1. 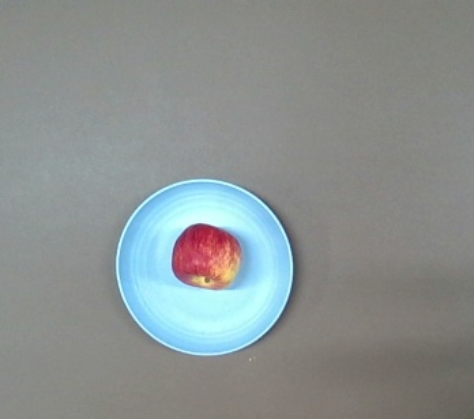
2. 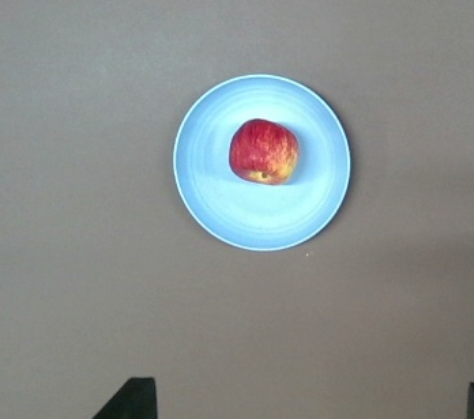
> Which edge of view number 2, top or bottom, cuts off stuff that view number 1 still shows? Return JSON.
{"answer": "top"}
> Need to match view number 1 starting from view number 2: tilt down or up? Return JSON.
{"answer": "up"}
